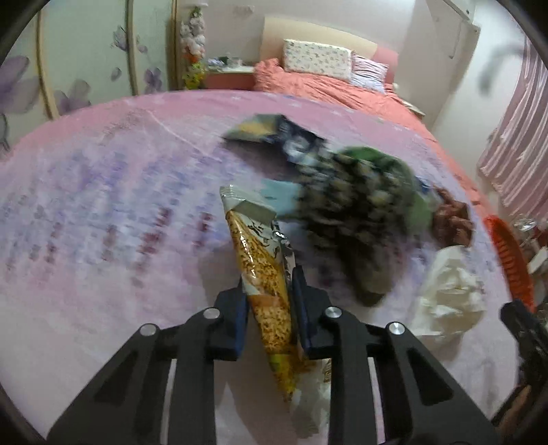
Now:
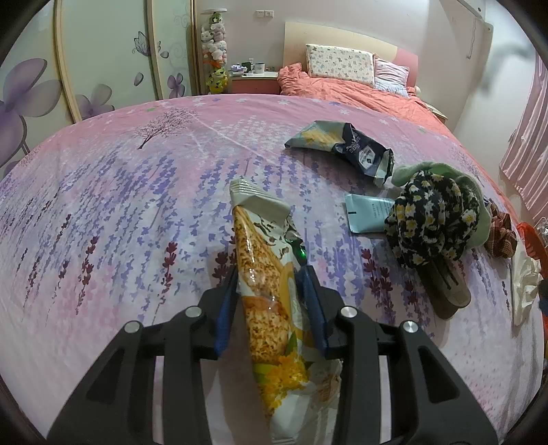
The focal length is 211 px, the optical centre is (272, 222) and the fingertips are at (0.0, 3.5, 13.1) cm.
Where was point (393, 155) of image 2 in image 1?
[325, 143]
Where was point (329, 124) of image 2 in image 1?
[265, 116]
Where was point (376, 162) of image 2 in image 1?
[308, 150]
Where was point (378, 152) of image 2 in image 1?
[311, 140]
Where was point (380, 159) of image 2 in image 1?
[312, 147]
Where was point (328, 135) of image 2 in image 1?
[261, 126]
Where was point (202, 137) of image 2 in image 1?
[152, 134]
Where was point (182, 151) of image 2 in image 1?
[134, 147]
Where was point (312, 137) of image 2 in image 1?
[243, 129]
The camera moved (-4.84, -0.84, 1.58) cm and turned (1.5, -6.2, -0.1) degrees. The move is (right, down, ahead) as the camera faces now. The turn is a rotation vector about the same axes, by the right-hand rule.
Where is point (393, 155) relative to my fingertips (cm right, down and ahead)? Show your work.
Match in image 1: (325, 143)
Lens distortion: too large to triangulate
Depth ≈ 18.4 cm
Right of the camera ≈ 12.4 cm
Down from the camera ≈ -6.9 cm
From the fingertips = (right, down, depth) - fingertips = (12.4, -6.9, 18.4) - (0.0, 3.5, 13.1) = (12.4, -10.4, 5.3) cm
Between the fingers? no
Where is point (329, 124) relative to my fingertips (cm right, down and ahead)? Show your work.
Match in image 1: (265, 116)
Lens distortion: too large to triangulate
Depth ≈ 21.2 cm
Right of the camera ≈ 6.4 cm
Down from the camera ≈ -11.0 cm
From the fingertips = (right, down, depth) - fingertips = (6.4, -11.0, 21.2) - (0.0, 3.5, 13.1) = (6.4, -14.5, 8.1) cm
Between the fingers? no
